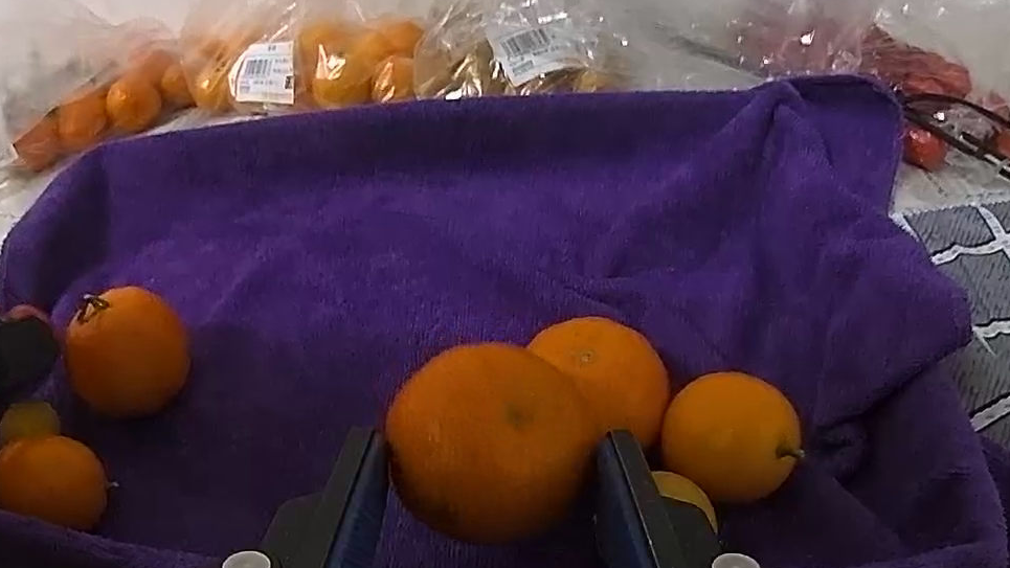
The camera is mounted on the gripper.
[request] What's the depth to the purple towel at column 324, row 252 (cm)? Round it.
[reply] 24 cm
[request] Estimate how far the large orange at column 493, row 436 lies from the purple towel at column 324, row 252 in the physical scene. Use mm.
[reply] 156 mm
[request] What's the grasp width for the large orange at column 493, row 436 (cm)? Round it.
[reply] 4 cm
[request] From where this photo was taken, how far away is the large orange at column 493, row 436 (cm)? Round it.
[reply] 10 cm
